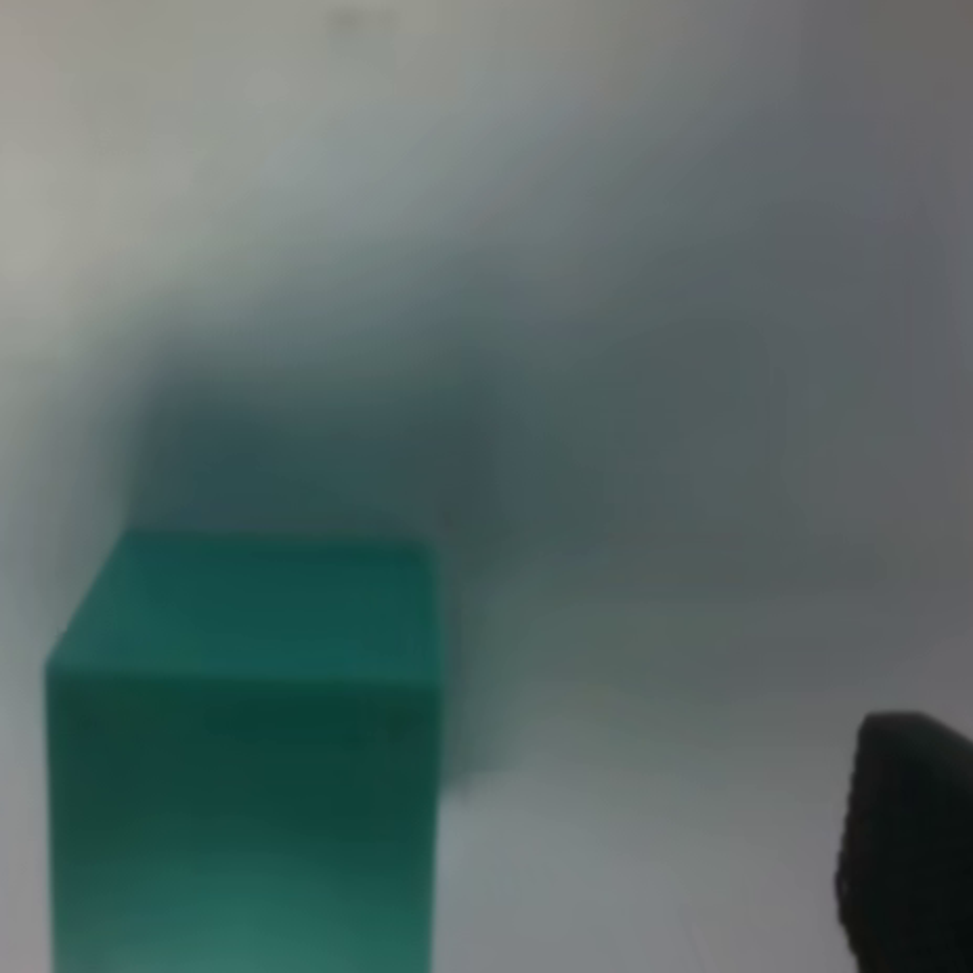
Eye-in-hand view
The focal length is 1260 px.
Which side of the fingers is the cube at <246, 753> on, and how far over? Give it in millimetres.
13 left
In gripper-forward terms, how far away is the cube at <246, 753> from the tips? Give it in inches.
0.4
